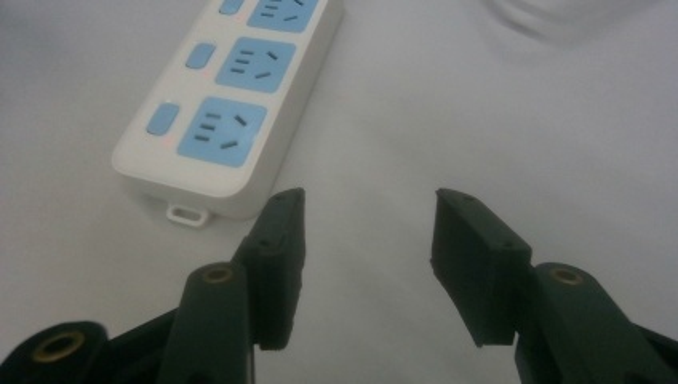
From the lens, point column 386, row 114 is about 20 cm away.
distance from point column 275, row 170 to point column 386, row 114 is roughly 7 cm
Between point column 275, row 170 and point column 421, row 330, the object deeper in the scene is point column 275, row 170.
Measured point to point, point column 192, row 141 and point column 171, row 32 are 12 cm apart.
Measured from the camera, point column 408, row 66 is 21 cm away.
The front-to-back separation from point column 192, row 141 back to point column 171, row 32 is 8 cm.
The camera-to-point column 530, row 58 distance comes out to 21 cm.
